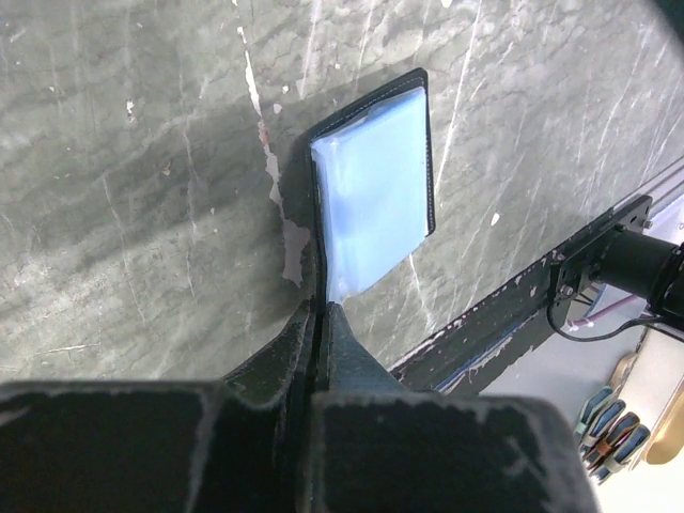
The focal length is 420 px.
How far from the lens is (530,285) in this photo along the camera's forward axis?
39.9 cm

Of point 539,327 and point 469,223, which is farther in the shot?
point 539,327

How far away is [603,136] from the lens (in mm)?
378

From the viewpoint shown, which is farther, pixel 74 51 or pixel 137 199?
pixel 137 199

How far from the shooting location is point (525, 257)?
37.3cm

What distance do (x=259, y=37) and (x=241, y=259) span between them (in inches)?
3.74

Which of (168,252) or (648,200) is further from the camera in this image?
(648,200)

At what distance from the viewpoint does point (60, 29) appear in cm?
12.9

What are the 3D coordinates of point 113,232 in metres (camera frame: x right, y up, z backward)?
(-0.087, 0.010, -0.160)

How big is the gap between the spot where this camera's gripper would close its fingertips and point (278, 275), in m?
0.074

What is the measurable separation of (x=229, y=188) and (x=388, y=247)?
0.276 ft

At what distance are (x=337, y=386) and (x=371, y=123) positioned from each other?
13.5 centimetres

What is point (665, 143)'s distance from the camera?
1.578 ft

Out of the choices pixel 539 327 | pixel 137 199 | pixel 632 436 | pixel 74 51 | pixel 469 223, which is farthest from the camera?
pixel 632 436

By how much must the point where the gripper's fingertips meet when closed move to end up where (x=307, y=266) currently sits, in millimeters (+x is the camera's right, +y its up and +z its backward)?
(-19, 15, -75)

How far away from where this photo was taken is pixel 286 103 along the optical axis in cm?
18.3

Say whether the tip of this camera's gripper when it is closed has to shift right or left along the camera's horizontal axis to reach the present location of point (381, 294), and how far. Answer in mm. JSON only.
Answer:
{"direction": "right", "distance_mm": 25}

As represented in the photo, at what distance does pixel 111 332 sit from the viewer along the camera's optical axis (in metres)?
0.174

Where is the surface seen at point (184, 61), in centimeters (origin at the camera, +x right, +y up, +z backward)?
(-5.7, 7.3, -15.2)

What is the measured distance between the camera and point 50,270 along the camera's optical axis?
15.1 centimetres

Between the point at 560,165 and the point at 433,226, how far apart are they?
16.1 cm

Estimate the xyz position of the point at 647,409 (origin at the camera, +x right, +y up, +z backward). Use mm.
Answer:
(587, -289, -794)

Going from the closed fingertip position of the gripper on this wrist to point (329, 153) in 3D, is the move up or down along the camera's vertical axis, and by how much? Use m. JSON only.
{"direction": "up", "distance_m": 0.063}

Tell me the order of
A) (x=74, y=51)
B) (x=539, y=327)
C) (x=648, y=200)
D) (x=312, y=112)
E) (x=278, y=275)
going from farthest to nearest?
(x=648, y=200), (x=539, y=327), (x=278, y=275), (x=312, y=112), (x=74, y=51)

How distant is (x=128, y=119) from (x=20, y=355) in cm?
9.7

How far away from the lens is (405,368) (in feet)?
1.050

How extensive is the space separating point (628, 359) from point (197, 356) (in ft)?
2.713
